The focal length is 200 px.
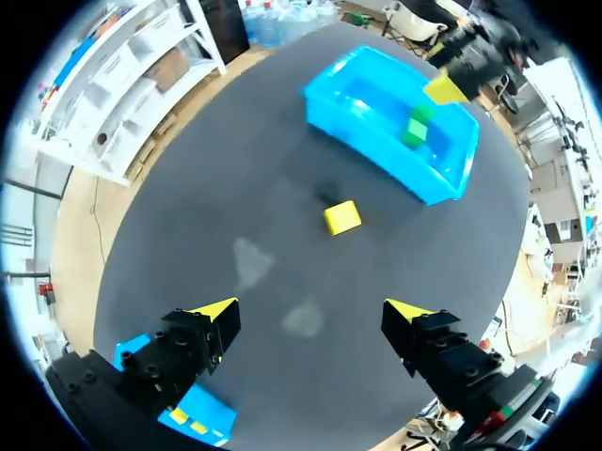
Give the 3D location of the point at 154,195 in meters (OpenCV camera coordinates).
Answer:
(-0.255, -0.055, 0.248)

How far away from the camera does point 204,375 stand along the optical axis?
0.221 m

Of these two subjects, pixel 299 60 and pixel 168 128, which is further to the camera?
pixel 168 128

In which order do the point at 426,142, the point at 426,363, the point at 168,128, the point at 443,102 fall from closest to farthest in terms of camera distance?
the point at 426,363 → the point at 443,102 → the point at 426,142 → the point at 168,128

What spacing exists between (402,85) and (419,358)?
1.184 ft

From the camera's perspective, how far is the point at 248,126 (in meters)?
0.261

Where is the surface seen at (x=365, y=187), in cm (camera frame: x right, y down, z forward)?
(7.4, -5.7, 25.5)

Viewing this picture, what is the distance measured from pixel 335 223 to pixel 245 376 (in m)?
0.258

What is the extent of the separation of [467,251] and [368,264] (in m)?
0.183

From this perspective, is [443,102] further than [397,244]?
No

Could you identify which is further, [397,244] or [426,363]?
[397,244]

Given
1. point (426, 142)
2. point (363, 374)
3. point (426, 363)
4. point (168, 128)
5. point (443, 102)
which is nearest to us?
point (426, 363)

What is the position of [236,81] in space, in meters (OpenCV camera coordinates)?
(-0.136, -0.274, 0.270)

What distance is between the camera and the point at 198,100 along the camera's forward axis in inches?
40.30

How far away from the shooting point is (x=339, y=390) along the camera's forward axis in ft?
0.734

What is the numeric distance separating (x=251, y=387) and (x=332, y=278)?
8.51 inches

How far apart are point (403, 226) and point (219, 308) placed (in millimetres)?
243

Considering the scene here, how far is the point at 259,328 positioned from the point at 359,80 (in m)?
0.428

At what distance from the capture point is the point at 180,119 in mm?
1008

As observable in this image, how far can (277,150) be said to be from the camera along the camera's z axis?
0.258 meters

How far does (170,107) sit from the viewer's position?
87.9 cm

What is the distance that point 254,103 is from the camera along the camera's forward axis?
0.266 meters

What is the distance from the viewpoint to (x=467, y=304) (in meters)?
0.240
